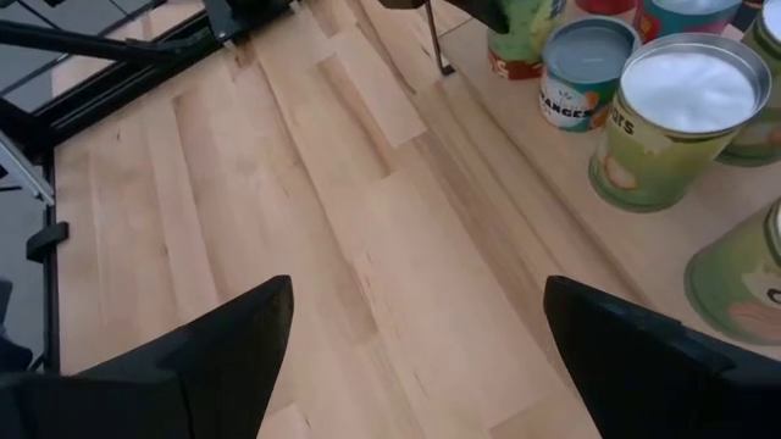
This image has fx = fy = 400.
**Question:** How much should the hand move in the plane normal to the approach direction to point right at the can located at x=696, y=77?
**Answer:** 0.158 m to the right / 0.055 m up

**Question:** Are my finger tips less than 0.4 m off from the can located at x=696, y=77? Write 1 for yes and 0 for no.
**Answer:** 1

